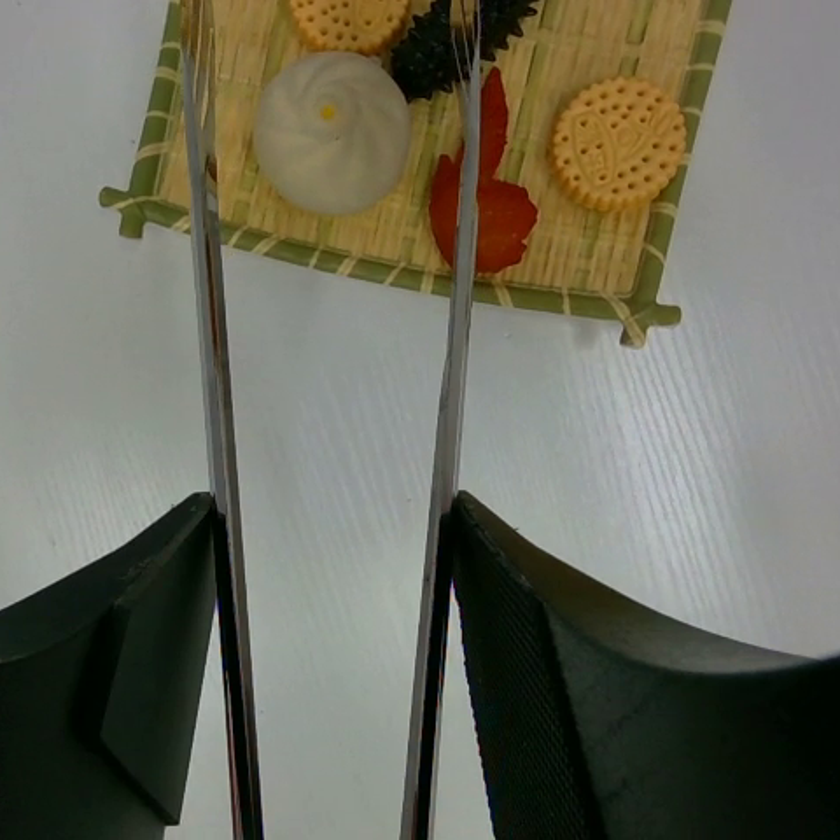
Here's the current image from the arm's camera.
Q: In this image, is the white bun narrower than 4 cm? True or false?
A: false
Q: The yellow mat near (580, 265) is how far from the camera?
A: roughly 26.3 cm
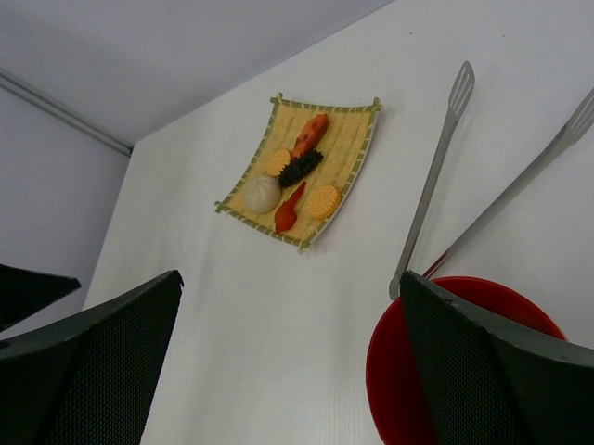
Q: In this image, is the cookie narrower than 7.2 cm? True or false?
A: true
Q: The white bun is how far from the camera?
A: roughly 51.7 cm
